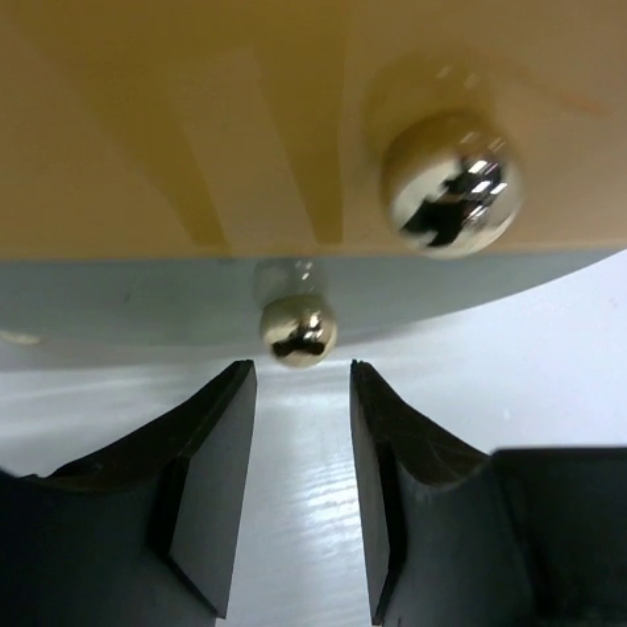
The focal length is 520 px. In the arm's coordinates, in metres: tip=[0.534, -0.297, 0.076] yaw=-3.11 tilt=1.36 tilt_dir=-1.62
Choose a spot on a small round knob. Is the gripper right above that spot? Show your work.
Small round knob: at (452, 175)
Spot straight below the gripper: (297, 375)
Gap right in the picture ≈ -0.004 m
Gap up in the picture ≈ 0.000 m
Picture right, in the arm's axes = (cos(yaw), sin(yaw)) = (cos(-3.11), sin(-3.11)) = (-1.000, -0.032)
Picture up, in the arm's axes = (-sin(yaw), cos(yaw)) = (0.032, -1.000)
Move = gap right · picture right + gap up · picture up = -0.004 · (-1.000, -0.032) + 0.000 · (0.032, -1.000) = (0.004, 0.000) m
Goal = tip + move = (0.534, -0.297) + (0.004, 0.000) = (0.538, -0.297) m
Distance to move = √(0.004² + 0.000²) = 0.004 m
Lined up (within 0.02 m)? 0.004 < 0.02, so yes
